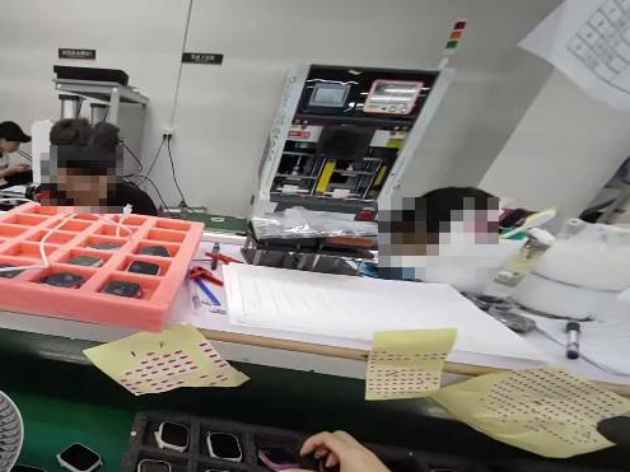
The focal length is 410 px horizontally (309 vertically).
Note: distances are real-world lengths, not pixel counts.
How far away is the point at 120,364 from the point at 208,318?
125 mm

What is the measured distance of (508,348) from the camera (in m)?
0.504

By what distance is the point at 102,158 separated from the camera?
92.3 centimetres

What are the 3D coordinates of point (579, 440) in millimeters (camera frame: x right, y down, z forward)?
(259, 285, 524)

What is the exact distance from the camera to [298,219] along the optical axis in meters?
0.679

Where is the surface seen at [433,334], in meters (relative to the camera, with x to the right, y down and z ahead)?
(0.101, 0.119, 0.429)

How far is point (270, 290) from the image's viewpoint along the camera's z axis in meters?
0.524

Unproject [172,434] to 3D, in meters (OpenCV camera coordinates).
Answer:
(-0.152, 0.322, 0.441)

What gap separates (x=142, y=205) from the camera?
4.296 feet

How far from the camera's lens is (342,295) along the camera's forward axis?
0.552 meters

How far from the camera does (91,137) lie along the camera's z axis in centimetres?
93.7

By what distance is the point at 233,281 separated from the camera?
529 mm

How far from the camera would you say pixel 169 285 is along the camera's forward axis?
0.394m
